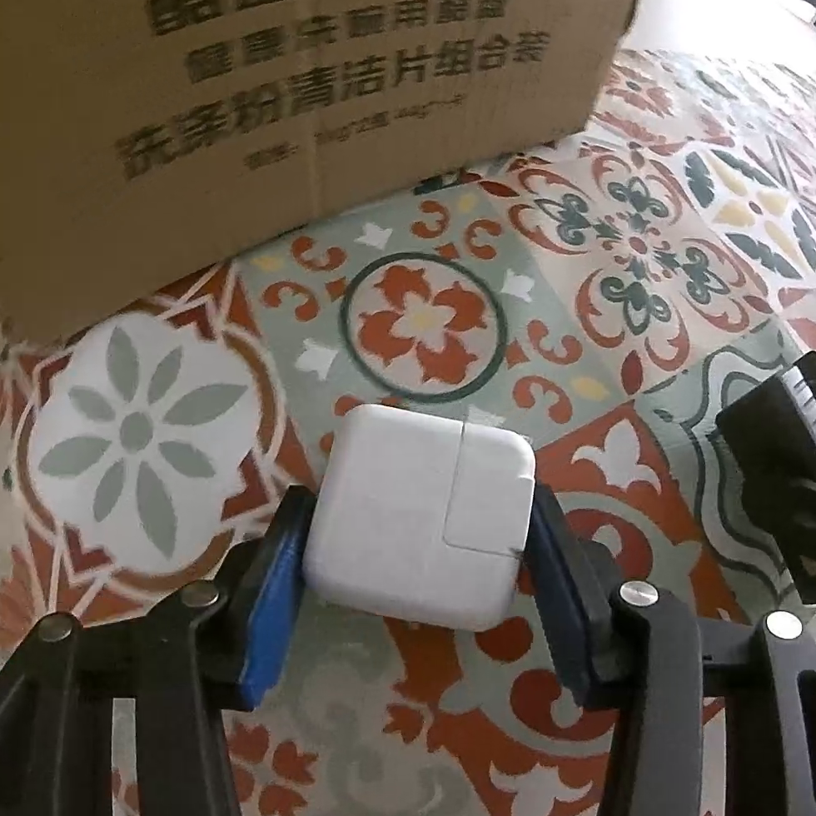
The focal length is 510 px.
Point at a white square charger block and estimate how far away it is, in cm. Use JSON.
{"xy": [420, 523], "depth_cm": 9.9}
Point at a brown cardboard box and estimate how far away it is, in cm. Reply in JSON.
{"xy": [138, 42], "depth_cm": 7.8}
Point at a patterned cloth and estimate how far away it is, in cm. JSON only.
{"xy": [587, 294], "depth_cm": 16.7}
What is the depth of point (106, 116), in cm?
8.9
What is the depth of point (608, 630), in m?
0.070
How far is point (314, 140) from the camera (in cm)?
13.2
